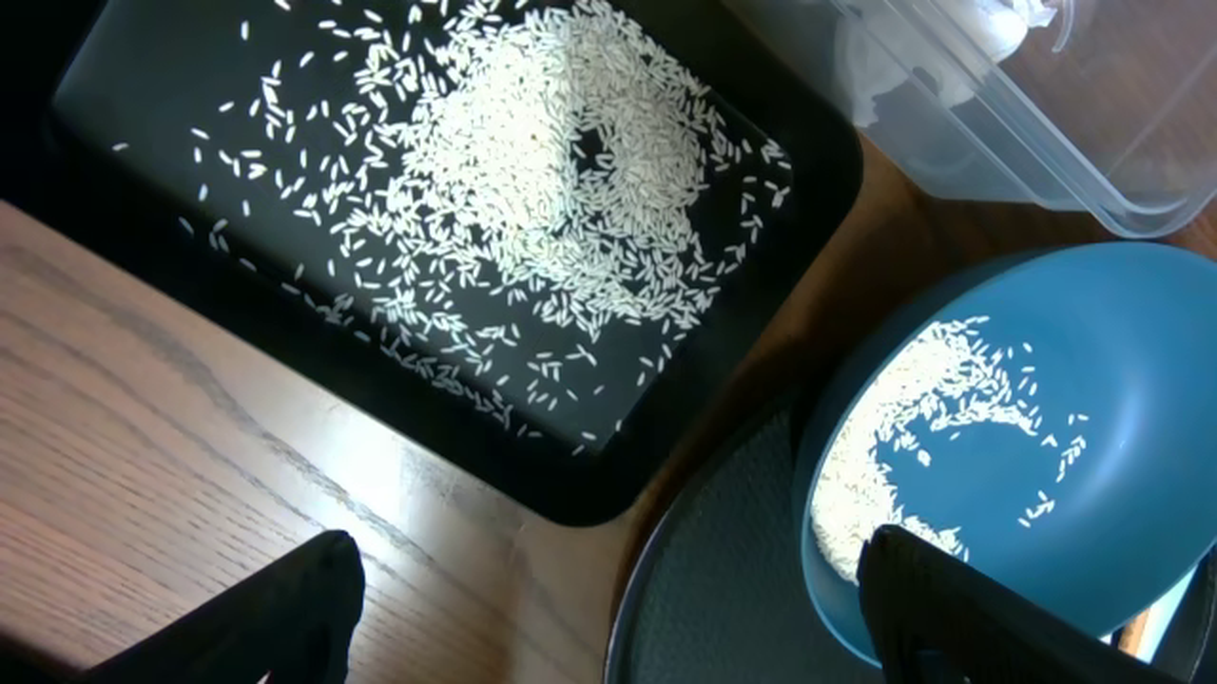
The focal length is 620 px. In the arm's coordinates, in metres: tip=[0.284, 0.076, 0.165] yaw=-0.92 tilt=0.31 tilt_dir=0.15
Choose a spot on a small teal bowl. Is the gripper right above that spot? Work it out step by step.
Small teal bowl: at (1109, 304)
Where the gripper would land: (548, 346)
Gap right in the picture ≈ 0.235 m
Gap up in the picture ≈ 0.022 m
Picture right, in the arm's axes = (cos(yaw), sin(yaw)) = (cos(-0.92), sin(-0.92)) = (0.606, -0.796)
Picture up, in the arm's axes = (-sin(yaw), cos(yaw)) = (0.796, 0.606)
Move = gap right * picture right + gap up * picture up = 0.235 * (0.606, -0.796) + 0.022 * (0.796, 0.606) = (0.160, -0.174) m
Target = tip + move = (0.284, 0.076) + (0.160, -0.174) = (0.444, -0.098) m
Length of the move = sqrt(0.160^2 + (-0.174)^2) = 0.236 m
Lined up (within 0.02 m)? 0.236 >= 0.02, so no
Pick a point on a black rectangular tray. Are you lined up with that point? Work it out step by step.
Black rectangular tray: at (116, 209)
Where the gripper would land: (548, 346)
Gap right in the picture ≈ -0.165 m
Gap up in the picture ≈ 0.057 m
Picture right, in the arm's axes = (cos(yaw), sin(yaw)) = (cos(-0.92), sin(-0.92)) = (0.606, -0.796)
Picture up, in the arm's axes = (-sin(yaw), cos(yaw)) = (0.796, 0.606)
Move = gap right * picture right + gap up * picture up = -0.165 * (0.606, -0.796) + 0.057 * (0.796, 0.606) = (-0.055, 0.166) m
Target = tip + move = (0.284, 0.076) + (-0.055, 0.166) = (0.229, 0.242) m
Length of the move = sqrt((-0.055)^2 + 0.166^2) = 0.175 m
Lined up (within 0.02 m)? 0.175 >= 0.02, so no
